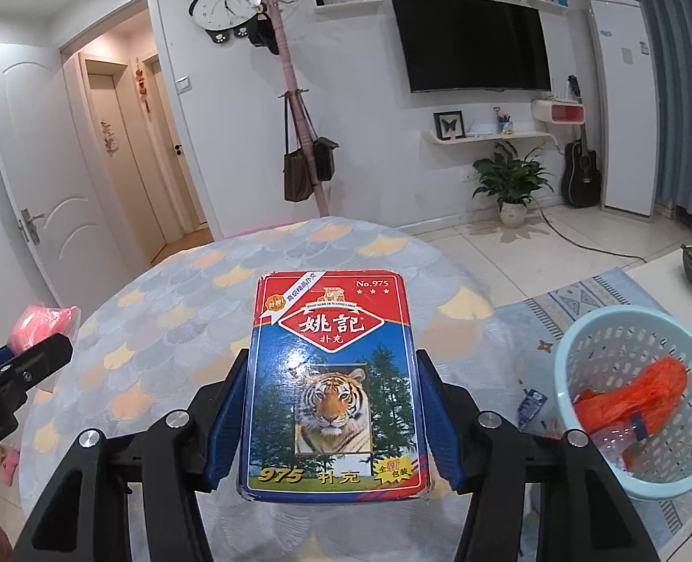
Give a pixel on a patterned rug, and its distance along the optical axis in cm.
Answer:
[542, 317], 66.2 cm

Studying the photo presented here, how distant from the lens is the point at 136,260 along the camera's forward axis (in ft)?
6.650

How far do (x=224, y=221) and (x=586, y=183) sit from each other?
2.608 metres

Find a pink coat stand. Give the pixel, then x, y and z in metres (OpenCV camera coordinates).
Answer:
(300,115), at (-0.213, -0.789, 1.358)

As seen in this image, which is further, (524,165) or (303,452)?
(524,165)

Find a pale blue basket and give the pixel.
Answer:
(590, 337)

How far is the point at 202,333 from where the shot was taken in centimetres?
31.5

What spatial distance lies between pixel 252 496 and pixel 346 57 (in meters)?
1.859

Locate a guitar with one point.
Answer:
(581,172)

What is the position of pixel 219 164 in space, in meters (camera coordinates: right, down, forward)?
(-0.719, -0.670, 1.634)

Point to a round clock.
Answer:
[222, 7]

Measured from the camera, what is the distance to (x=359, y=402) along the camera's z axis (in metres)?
0.096

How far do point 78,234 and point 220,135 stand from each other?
40.48 inches

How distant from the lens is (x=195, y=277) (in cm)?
42.6

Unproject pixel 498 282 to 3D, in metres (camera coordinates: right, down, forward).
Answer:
(0.748, 0.005, 1.435)

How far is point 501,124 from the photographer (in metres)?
1.690

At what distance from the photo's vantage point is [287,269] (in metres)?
0.390

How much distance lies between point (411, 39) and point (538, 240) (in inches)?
54.19

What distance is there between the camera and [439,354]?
230 mm

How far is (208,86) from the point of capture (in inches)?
54.86

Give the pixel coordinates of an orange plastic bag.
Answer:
[645,390]

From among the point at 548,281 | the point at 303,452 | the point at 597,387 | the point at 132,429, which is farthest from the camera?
the point at 548,281

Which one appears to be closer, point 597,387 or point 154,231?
point 597,387
